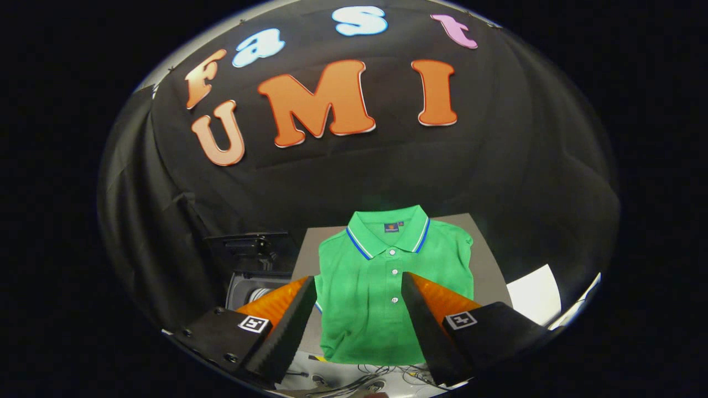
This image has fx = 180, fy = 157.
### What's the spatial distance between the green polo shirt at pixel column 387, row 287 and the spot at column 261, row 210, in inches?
A string stretched from the green polo shirt at pixel column 387, row 287 to the spot at column 261, row 210 would measure 30.1 inches.

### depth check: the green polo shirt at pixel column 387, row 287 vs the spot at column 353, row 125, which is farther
Between the spot at column 353, row 125 and the green polo shirt at pixel column 387, row 287, the one that lies farther from the camera is the spot at column 353, row 125.

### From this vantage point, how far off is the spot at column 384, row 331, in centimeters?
From the viewpoint of this photo, the spot at column 384, row 331 is 20.5 centimeters away.

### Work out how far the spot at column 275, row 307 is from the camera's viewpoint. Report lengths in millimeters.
The distance between the lens and the spot at column 275, row 307 is 94 millimeters.

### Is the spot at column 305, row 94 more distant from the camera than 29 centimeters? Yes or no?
Yes

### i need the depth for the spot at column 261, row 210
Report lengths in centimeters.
The depth of the spot at column 261, row 210 is 81.0 centimeters.

